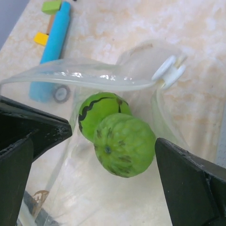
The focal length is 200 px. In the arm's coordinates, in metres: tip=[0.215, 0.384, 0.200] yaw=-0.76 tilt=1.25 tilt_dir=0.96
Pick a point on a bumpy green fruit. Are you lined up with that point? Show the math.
Bumpy green fruit: at (126, 145)
Where the gripper would land if lowered straight down: (128, 157)
Error right in the picture ≈ 0.000 m
Error up in the picture ≈ 0.012 m
Picture right, in the arm's axes = (cos(yaw), sin(yaw)) = (cos(-0.76), sin(-0.76)) = (0.725, -0.689)
Picture up, in the arm's axes = (-sin(yaw), cos(yaw)) = (0.689, 0.725)
Move = error right × picture right + error up × picture up = 0.000 × (0.725, -0.689) + 0.012 × (0.689, 0.725) = (0.008, 0.009) m
New position = tip + move = (0.215, 0.384) + (0.008, 0.009) = (0.223, 0.393) m
Length of the move = √(0.008² + 0.009²) = 0.012 m
Lined up (within 0.02 m)? 0.012 < 0.02, so yes
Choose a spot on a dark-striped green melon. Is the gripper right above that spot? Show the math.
Dark-striped green melon: at (99, 109)
Where the gripper would land if lowered straight down: (128, 157)
Error right in the picture ≈ -0.041 m
Error up in the picture ≈ 0.068 m
Picture right, in the arm's axes = (cos(yaw), sin(yaw)) = (cos(-0.76), sin(-0.76)) = (0.725, -0.689)
Picture up, in the arm's axes = (-sin(yaw), cos(yaw)) = (0.689, 0.725)
Move = error right × picture right + error up × picture up = -0.041 × (0.725, -0.689) + 0.068 × (0.689, 0.725) = (0.017, 0.078) m
New position = tip + move = (0.215, 0.384) + (0.017, 0.078) = (0.232, 0.462) m
Length of the move = √(0.017² + 0.078²) = 0.080 m
Lined up (within 0.02 m)? 0.080 ≥ 0.02, so no
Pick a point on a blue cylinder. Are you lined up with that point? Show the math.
Blue cylinder: at (52, 42)
Where the gripper would land if lowered straight down: (128, 157)
Error right in the picture ≈ -0.166 m
Error up in the picture ≈ 0.252 m
Picture right, in the arm's axes = (cos(yaw), sin(yaw)) = (cos(-0.76), sin(-0.76)) = (0.725, -0.689)
Picture up, in the arm's axes = (-sin(yaw), cos(yaw)) = (0.689, 0.725)
Move = error right × picture right + error up × picture up = -0.166 × (0.725, -0.689) + 0.252 × (0.689, 0.725) = (0.053, 0.297) m
New position = tip + move = (0.215, 0.384) + (0.053, 0.297) = (0.268, 0.681) m
Length of the move = √(0.053² + 0.297²) = 0.302 m
Lined up (within 0.02 m)? 0.302 ≥ 0.02, so no
